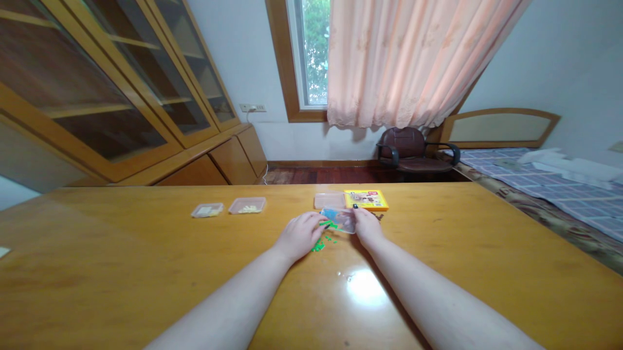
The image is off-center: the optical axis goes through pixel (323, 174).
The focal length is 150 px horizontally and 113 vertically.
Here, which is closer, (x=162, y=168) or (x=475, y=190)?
(x=475, y=190)

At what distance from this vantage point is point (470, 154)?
1.383 metres

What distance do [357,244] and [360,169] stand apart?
1.543 metres

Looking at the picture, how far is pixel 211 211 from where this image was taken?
45.8 centimetres

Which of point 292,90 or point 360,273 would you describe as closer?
point 360,273

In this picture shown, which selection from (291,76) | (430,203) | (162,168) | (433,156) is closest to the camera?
(430,203)

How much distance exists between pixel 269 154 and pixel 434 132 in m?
1.844

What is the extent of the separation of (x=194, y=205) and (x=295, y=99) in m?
1.373

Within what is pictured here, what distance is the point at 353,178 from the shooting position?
169.5cm

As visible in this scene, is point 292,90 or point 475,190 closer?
point 475,190

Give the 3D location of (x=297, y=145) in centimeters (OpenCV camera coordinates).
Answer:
(-30.8, -46.2, 179.9)

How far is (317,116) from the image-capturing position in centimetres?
150.6

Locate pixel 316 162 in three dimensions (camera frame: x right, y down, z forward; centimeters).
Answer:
(-9.1, -21.0, 195.5)

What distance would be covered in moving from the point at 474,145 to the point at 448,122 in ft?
1.559

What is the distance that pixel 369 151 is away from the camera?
5.898ft

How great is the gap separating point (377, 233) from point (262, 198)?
365 mm

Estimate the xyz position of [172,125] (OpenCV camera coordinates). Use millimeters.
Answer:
(-839, -363, 839)

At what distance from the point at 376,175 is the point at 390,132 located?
604 mm

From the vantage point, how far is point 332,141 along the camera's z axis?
1714 mm

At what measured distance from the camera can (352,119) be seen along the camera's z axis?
1.454 m

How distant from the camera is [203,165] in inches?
35.44

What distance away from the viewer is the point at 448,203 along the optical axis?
0.489 m

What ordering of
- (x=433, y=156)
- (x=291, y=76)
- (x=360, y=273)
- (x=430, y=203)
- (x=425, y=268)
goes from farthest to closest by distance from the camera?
(x=433, y=156) > (x=291, y=76) > (x=430, y=203) > (x=360, y=273) > (x=425, y=268)
